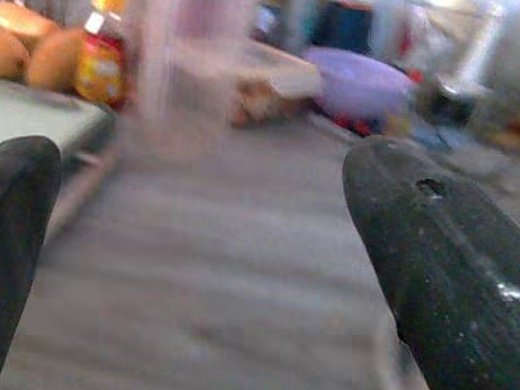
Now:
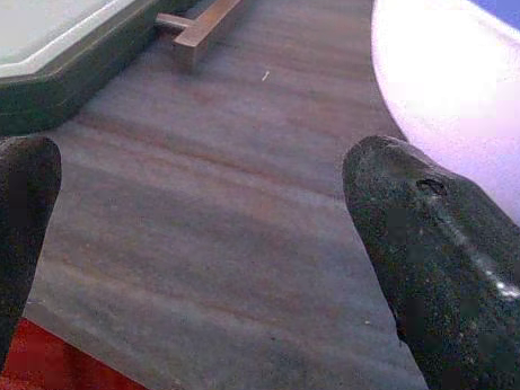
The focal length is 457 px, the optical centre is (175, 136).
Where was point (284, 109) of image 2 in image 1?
[111, 296]
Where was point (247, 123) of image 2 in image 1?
[78, 312]
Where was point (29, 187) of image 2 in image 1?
on the gripper
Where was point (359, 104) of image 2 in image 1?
[171, 287]
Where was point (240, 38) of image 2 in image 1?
[88, 226]
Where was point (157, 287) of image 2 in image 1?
out of view
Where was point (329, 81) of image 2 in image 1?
[152, 266]
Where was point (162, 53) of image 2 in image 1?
hidden
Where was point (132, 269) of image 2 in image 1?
out of view
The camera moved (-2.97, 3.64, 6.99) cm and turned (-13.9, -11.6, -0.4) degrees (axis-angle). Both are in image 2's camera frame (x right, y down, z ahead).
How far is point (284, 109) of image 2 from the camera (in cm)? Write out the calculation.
In image 1: (111, 296)
Lens distortion: small
Corrected for the turn = (111, 296) rotated by (13.9, 11.6, 0.4) degrees = (205, 178)
Shift in x = 205 − 284 = -79 px
Pixels from centre = 205 − 175 = 30 px
Depth = (focal length × move right − pixels from centre × move ahead) / shift = (457 × (-2.97) − 30 × 6.99) / (-79) = (-1357.29 − 209.7) / (-79) = -1566.99 / (-79) = 19.8 cm
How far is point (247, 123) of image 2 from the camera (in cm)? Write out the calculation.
In image 1: (78, 312)
Lens distortion: small
Corrected for the turn = (78, 312) rotated by (13.9, 11.6, 0.4) degrees = (174, 191)
Shift in x = 174 − 247 = -73 px
Pixels from centre = 174 − 175 = -1 px
Depth = (focal length × move right − pixels from centre × move ahead) / shift = (457 × (-2.97) − (-1) × 6.99) / (-73) = (-1357.29 − (-6.99)) / (-73) = -1350.3 / (-73) = 18.5 cm
